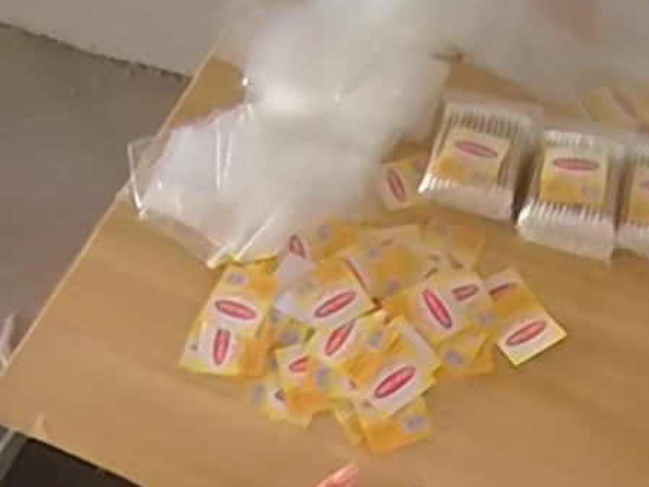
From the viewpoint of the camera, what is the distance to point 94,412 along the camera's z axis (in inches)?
20.51

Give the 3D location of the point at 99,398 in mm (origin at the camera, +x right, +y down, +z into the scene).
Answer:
(-134, 92, 524)

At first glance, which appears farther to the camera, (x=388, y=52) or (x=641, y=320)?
(x=388, y=52)

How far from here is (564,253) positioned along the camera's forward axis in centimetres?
55.9

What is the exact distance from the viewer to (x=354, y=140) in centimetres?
58.9

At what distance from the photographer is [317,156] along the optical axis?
0.587 meters

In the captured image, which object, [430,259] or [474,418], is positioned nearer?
[474,418]

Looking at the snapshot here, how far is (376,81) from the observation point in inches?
23.16

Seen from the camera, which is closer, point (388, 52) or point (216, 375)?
point (216, 375)

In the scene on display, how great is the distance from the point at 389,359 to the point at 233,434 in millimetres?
101

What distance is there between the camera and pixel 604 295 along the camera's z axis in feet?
1.781

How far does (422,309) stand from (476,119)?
0.459 ft

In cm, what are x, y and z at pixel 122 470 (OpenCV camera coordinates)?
(-11.5, 12.9, 50.5)

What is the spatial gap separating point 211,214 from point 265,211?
0.119 feet

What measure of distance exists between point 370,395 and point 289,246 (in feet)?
0.368

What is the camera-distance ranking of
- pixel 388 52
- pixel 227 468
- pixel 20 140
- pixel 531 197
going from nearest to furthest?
pixel 227 468, pixel 531 197, pixel 388 52, pixel 20 140

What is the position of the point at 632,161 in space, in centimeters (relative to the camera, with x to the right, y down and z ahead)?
(20.0, -5.4, 55.8)

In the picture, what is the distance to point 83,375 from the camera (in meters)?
0.530

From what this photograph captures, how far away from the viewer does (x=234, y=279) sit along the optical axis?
55.9cm

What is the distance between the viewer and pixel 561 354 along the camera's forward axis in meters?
0.525

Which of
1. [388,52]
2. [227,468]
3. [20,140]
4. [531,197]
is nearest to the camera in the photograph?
[227,468]

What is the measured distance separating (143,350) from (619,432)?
28.3 centimetres

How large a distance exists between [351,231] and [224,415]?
0.473ft
